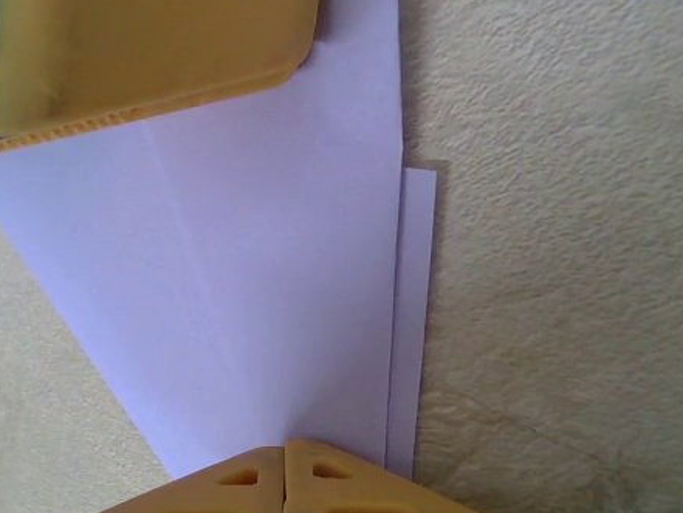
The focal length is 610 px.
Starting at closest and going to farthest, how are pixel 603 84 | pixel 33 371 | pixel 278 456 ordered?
pixel 603 84
pixel 278 456
pixel 33 371

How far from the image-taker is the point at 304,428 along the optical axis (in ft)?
0.301

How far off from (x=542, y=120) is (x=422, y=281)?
23 mm

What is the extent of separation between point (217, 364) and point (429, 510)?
0.138 ft

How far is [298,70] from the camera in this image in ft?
0.253

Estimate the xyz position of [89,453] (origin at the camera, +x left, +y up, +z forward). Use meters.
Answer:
(0.054, -0.042, 0.125)

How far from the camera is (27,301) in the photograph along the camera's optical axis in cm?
12.5

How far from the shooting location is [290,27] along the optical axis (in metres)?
0.066

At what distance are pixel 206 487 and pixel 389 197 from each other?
0.043m

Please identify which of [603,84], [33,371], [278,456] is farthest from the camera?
[33,371]

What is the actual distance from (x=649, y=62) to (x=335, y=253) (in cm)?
4.1

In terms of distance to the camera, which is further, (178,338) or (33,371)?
(33,371)

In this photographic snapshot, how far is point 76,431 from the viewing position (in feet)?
0.412

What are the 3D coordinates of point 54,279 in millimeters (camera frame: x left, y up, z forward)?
(58, -5, 118)

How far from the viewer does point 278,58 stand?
65 mm

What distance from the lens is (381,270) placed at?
0.259 feet

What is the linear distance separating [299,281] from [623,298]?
0.132 feet

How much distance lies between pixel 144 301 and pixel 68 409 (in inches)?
1.59

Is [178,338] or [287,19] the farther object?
[178,338]

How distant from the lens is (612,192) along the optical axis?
0.213ft

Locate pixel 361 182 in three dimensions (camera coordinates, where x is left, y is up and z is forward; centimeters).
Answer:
(-0.2, 0.9, 7.8)

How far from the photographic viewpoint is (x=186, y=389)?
0.340ft

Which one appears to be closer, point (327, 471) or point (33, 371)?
point (327, 471)
